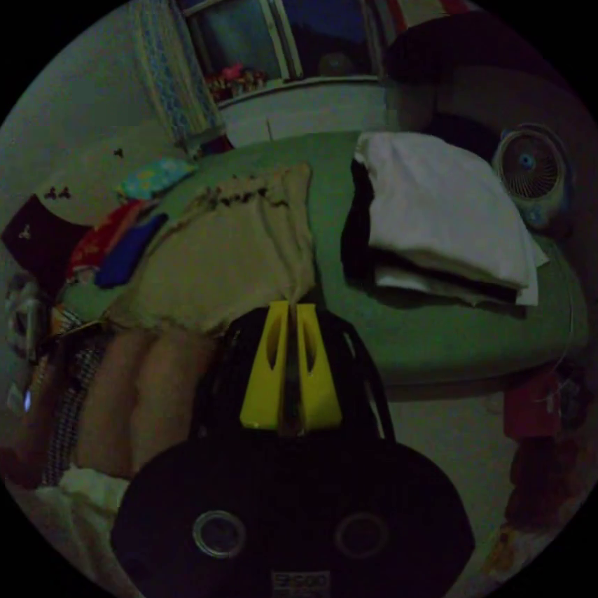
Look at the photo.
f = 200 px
**What's the distance between the surface at [451, 362] and the surface at [415, 252], in cm?**
Around 23.1 centimeters

**Which sits closer to the camera, the surface at [415, 252] or the surface at [364, 315], in this frame?**
The surface at [415, 252]

**Which is farther away in this picture, the surface at [442, 360] or the surface at [183, 174]?**
The surface at [183, 174]

**If you measured straight from the surface at [183, 174] to the surface at [364, 315] with a ruler, what would you get, in cm?**
Around 174.5 centimeters

**I'd like the distance from the camera to the surface at [143, 251]. In cm, please.**
Around 63.6 centimeters

**What's the depth of the surface at [451, 362] in this frame, in cm?**
Around 29.2 centimeters

